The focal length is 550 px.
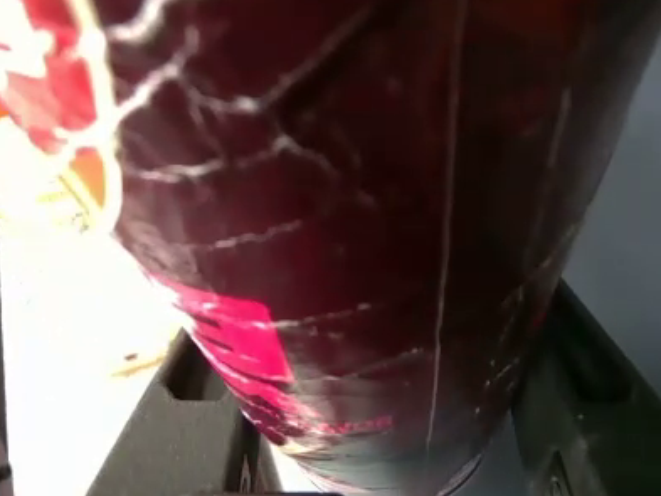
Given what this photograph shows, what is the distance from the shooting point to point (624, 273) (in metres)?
0.24

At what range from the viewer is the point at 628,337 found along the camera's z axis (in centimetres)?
22.2

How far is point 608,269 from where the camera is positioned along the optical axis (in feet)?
0.79

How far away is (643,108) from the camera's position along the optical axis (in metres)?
0.29

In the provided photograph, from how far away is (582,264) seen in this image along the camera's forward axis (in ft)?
0.80

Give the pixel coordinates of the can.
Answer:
(362, 202)

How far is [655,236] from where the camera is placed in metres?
0.25

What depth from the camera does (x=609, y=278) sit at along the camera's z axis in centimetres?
23.7
